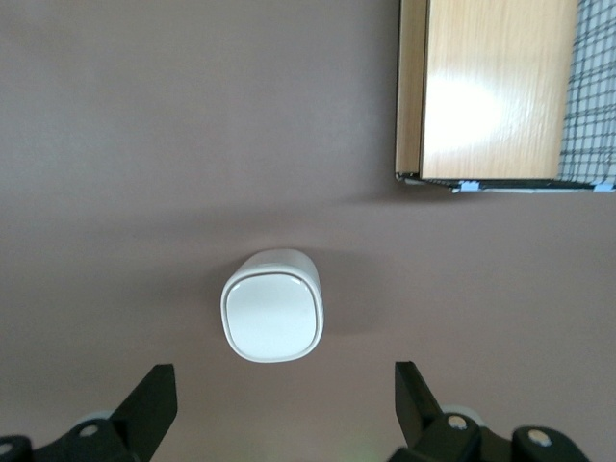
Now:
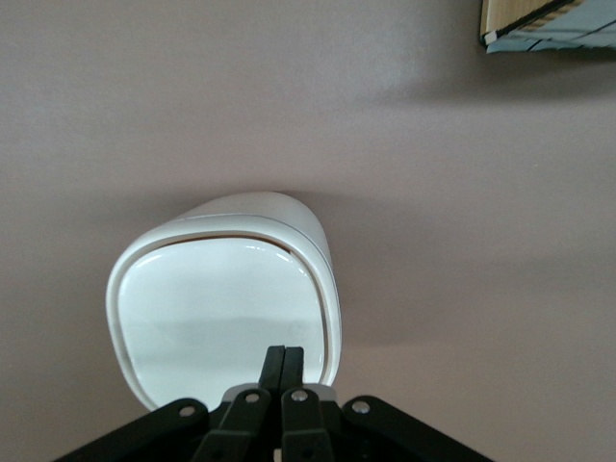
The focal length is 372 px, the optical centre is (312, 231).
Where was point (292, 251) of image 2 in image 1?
[303, 281]
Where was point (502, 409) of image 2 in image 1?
[421, 374]
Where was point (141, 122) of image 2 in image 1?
[220, 210]
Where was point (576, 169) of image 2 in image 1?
[450, 237]
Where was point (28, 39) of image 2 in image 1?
[165, 169]
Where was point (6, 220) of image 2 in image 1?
[140, 261]
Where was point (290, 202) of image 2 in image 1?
[298, 254]
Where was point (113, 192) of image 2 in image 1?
[201, 246]
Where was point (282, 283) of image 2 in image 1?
[297, 294]
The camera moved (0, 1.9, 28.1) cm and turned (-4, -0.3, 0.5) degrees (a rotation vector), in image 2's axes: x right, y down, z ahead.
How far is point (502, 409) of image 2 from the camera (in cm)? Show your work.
In image 1: (421, 374)
Lens distortion: small
With the camera's turn undone = (421, 374) rotated by (4, 0.3, -0.5) degrees = (422, 344)
Parallax in x = 422 − 502 = -80 px
Pixels from centre = 422 − 312 = 110 px
Depth = (focal length × move right − pixels from centre × move ahead) / parallax = (372 × 0 − 110 × 28.1) / (-80) = (0 − 3091) / (-80) = -3091 / (-80) = 38.6 cm
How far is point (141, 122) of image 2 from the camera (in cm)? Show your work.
In image 1: (220, 210)
Lens distortion: small
With the camera's turn undone = (220, 210) rotated by (4, 0.3, -0.5) degrees = (221, 185)
Parallax in x = 221 − 141 = 80 px
Pixels from centre = 221 − 312 = -91 px
Depth = (focal length × move right − pixels from centre × move ahead) / parallax = (372 × 0 − (-91) × 28.1) / 80 = (0 − (-2557.1)) / 80 = 2557.1 / 80 = 32.0 cm
